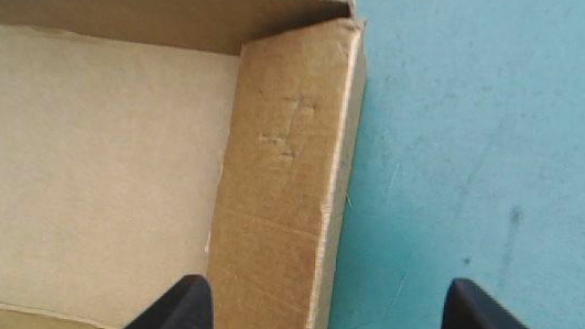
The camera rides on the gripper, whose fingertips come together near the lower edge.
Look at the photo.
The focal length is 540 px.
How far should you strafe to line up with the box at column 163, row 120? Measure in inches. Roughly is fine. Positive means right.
-4

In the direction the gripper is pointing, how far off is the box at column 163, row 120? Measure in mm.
217

